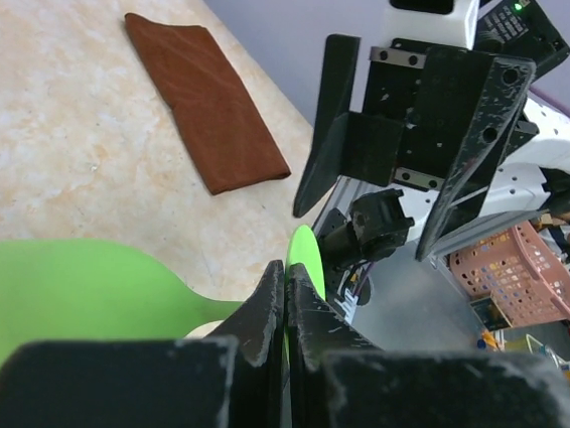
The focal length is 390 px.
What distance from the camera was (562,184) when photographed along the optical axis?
0.501 m

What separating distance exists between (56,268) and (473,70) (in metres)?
0.245

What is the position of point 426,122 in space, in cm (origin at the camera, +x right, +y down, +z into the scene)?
(9.2, -5.9, 25.5)

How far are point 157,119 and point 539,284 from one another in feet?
2.699

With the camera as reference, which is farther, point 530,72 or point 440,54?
point 440,54

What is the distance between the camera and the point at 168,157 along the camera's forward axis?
1.682ft

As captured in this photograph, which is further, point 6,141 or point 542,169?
point 542,169

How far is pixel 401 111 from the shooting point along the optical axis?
0.272 meters

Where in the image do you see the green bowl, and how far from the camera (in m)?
[59, 302], 0.167 m

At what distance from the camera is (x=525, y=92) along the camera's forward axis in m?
0.211

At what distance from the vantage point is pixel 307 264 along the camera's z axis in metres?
0.160

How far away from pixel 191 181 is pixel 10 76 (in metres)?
0.224

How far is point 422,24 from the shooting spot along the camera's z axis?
24.2 cm

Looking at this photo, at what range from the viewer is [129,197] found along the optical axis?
1.463 feet

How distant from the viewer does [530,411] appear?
30 millimetres

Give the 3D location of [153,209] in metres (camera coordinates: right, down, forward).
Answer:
(-0.154, -0.005, 0.461)

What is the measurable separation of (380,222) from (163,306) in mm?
401

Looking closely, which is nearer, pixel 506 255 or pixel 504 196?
pixel 504 196
